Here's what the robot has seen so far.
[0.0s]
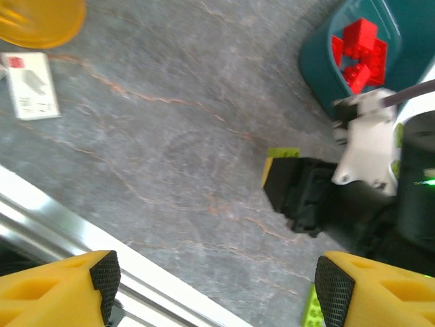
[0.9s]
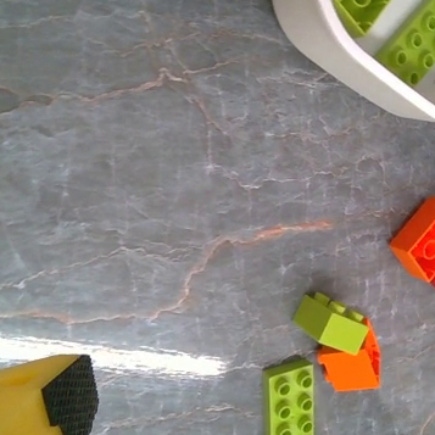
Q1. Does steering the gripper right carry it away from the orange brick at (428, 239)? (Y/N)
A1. N.

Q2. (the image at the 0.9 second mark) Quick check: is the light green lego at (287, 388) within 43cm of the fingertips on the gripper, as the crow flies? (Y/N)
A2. Y.

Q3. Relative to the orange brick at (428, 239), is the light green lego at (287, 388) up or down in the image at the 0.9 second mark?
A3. Down.

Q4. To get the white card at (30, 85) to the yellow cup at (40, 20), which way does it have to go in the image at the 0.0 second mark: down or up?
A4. Up.

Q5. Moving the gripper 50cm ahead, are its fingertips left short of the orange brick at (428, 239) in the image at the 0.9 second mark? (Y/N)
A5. N.

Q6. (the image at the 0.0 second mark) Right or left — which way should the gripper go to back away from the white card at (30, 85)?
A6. Right.

